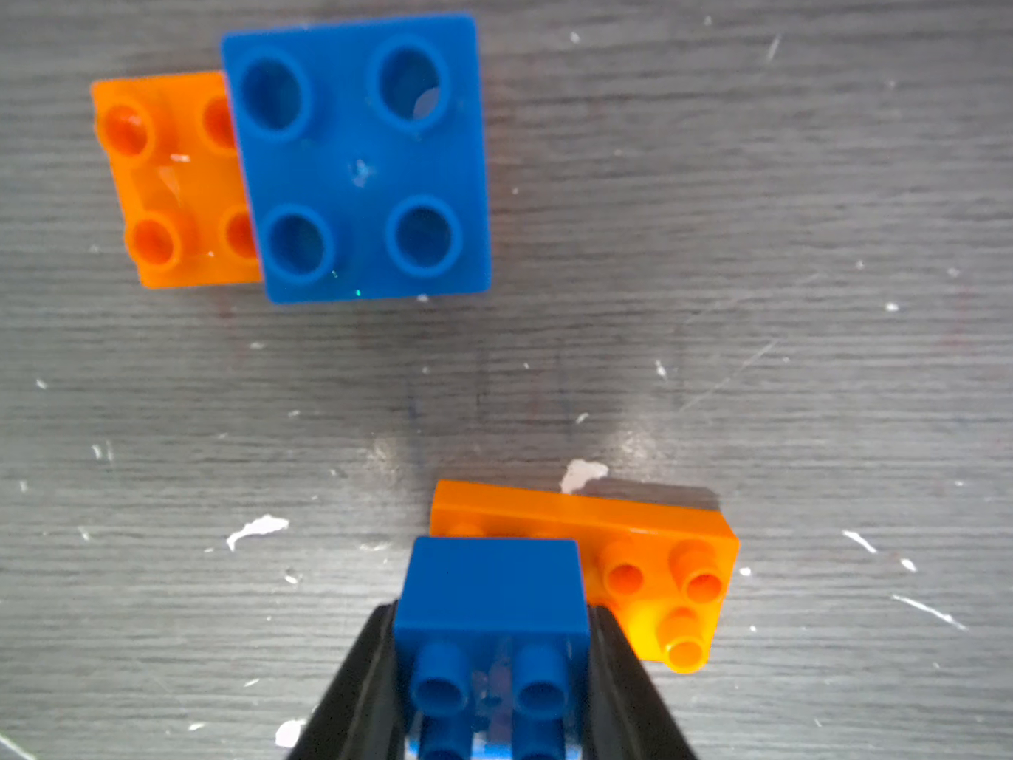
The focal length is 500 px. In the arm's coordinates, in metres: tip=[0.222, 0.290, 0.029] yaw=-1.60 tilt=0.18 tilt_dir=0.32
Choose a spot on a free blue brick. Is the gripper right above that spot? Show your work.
Free blue brick: at (491, 618)
Where the gripper would land: (514, 629)
Gap right in the image ≈ -0.003 m
Gap up in the image ≈ 0.011 m
Image right, in the arm's axes = (cos(yaw), sin(yaw)) = (cos(-1.60), sin(-1.60)) = (-0.029, -1.000)
Image up, in the arm's axes = (-sin(yaw), cos(yaw)) = (1.000, -0.029)
Move = gap right * image right + gap up * image up = -0.003 * (-0.029, -1.000) + 0.011 * (1.000, -0.029) = (0.011, 0.003) m
Goal = tip + move = (0.222, 0.290) + (0.011, 0.003) = (0.233, 0.293) m
Length of the move = sqrt(0.011^2 + 0.003^2) = 0.011 m
Lined up (within 0.02 m)? 0.011 < 0.02, so yes
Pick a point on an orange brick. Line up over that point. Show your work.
Orange brick: at (161, 117)
Where the gripper would land: (514, 629)
Gap right in the image ≈ -0.054 m
Gap up in the image ≈ 0.084 m
Image right, in the arm's axes = (cos(yaw), sin(yaw)) = (cos(-1.60), sin(-1.60)) = (-0.029, -1.000)
Image up, in the arm's axes = (-sin(yaw), cos(yaw)) = (1.000, -0.029)
Move = gap right * image right + gap up * image up = -0.054 * (-0.029, -1.000) + 0.084 * (1.000, -0.029) = (0.086, 0.052) m
Goal = tip + move = (0.222, 0.290) + (0.086, 0.052) = (0.308, 0.342) m
Length of the move = sqrt(0.086^2 + 0.052^2) = 0.100 m
Lined up before the move (within 0.02 m)? 0.100 >= 0.02, so no
